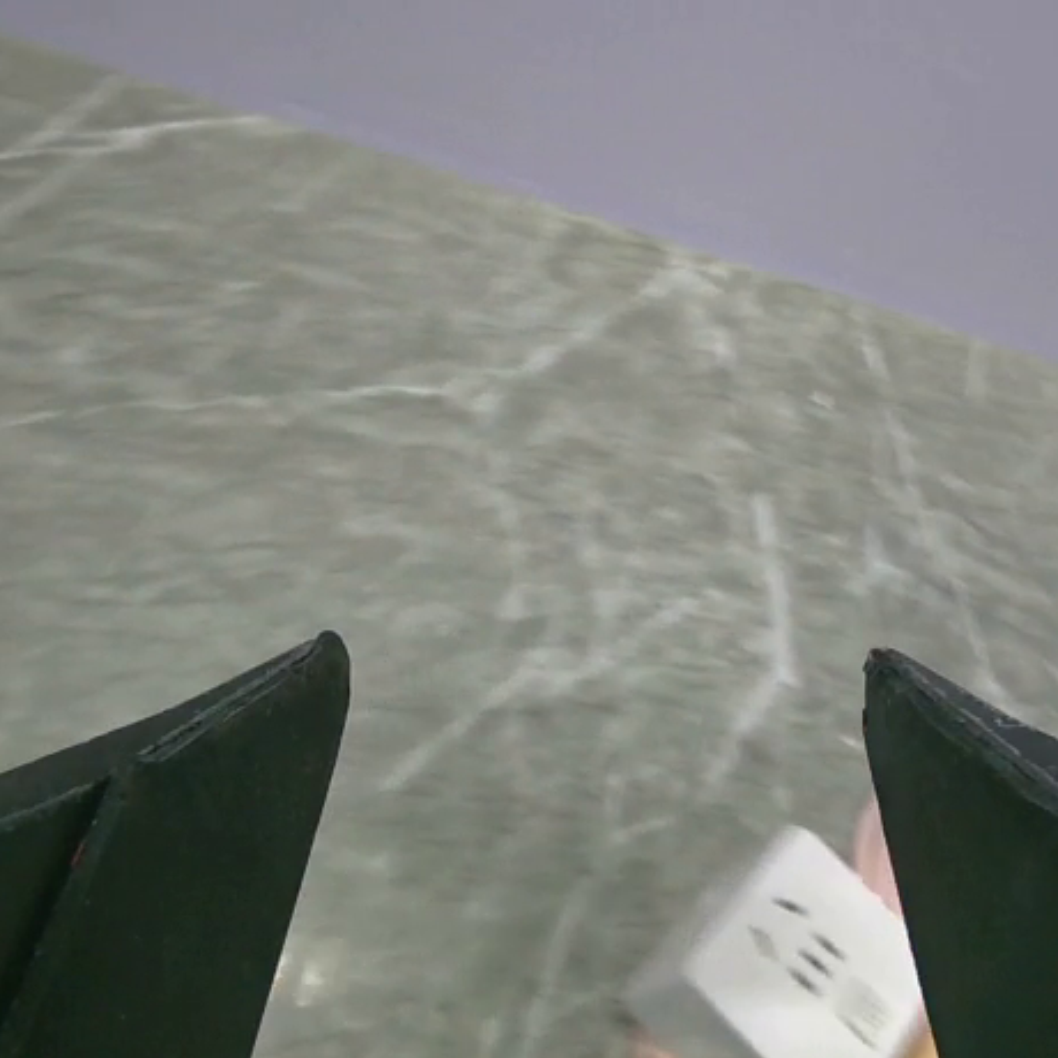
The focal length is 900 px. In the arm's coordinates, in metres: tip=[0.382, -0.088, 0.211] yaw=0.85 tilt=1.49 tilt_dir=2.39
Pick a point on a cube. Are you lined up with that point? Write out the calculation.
Cube: pixel (792, 992)
Going straight down, the gripper lands at: (421, 917)
Gap right in the picture ≈ 0.090 m
Gap up in the picture ≈ -0.030 m
Picture right, in the arm's axes = (cos(yaw), sin(yaw)) = (cos(0.85), sin(0.85)) = (0.660, 0.751)
Picture up, in the arm's axes = (-sin(yaw), cos(yaw)) = (-0.751, 0.660)
Move = gap right × picture right + gap up × picture up = 0.090 × (0.660, 0.751) + (-0.030) × (-0.751, 0.660) = (0.082, 0.048) m
Target = tip + move = (0.382, -0.088) + (0.082, 0.048) = (0.464, -0.040) m
Distance to move = √(0.082² + 0.048²) = 0.095 m
Lined up (within 0.02 m)? 0.095 ≥ 0.02, so no
